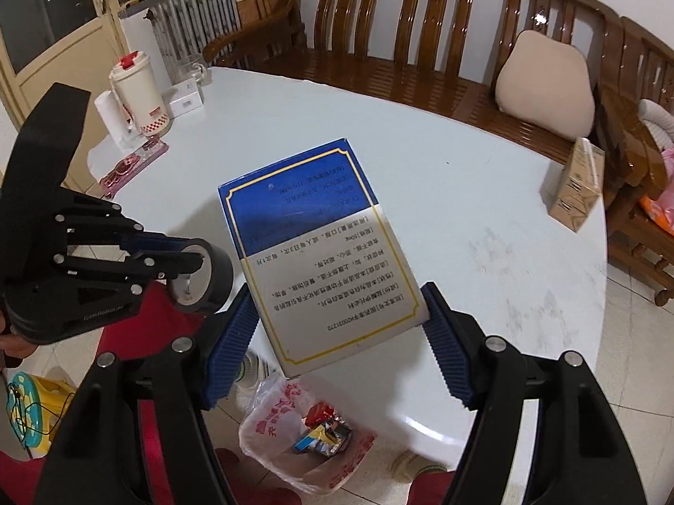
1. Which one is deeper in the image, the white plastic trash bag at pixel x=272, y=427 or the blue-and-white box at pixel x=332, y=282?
the white plastic trash bag
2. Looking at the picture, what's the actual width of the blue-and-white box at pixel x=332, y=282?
5.8cm
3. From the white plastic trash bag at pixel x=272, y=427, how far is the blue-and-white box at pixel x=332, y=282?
60.0cm
